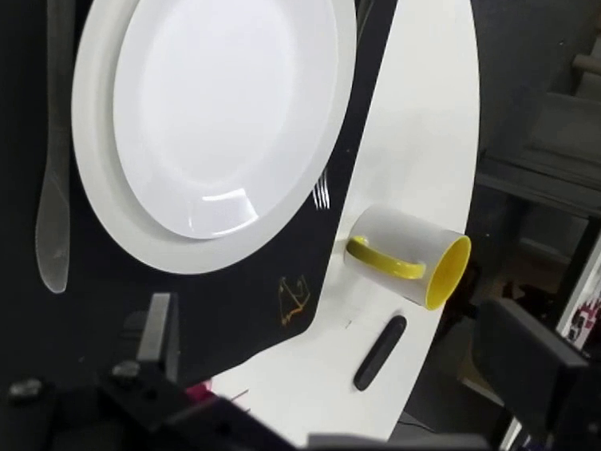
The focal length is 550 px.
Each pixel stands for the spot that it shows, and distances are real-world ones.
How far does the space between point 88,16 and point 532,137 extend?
349.0 cm

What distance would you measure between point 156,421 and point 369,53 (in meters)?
0.439

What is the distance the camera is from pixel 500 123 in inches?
116.00

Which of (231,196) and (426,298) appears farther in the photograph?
(426,298)

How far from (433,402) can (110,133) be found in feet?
10.239

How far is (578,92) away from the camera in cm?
362.6

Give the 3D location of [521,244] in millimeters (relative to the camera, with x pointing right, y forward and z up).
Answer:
(1437, 3880, -133)

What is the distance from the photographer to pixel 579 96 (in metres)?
3.345

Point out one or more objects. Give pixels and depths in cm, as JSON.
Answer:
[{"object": "plates", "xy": [225, 95], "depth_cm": 36.4}, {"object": "mug", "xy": [416, 235], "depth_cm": 56.5}]

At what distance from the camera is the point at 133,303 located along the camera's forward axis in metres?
0.373

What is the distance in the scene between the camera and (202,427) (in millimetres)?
90

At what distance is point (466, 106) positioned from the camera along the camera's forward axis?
0.683 meters

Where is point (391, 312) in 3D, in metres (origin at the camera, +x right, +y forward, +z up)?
(0.118, 0.746, -0.116)

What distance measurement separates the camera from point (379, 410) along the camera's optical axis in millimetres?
854

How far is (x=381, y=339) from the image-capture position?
74.8 cm
